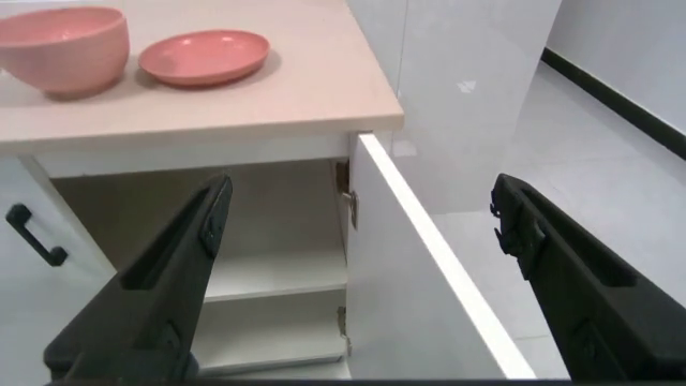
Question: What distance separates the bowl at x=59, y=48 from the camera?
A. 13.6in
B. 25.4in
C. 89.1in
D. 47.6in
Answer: A.

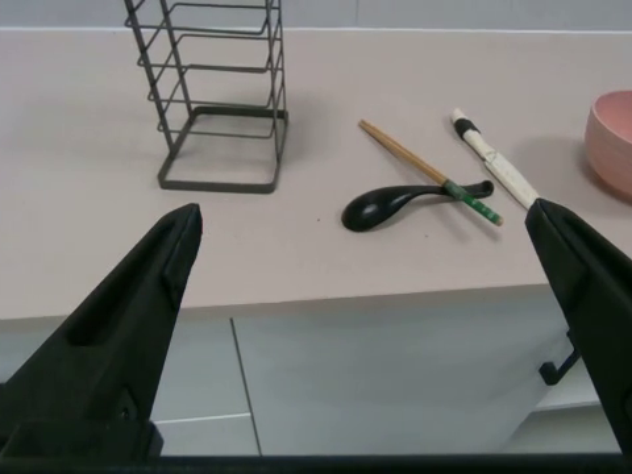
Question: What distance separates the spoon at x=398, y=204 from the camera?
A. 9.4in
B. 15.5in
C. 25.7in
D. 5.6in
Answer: B.

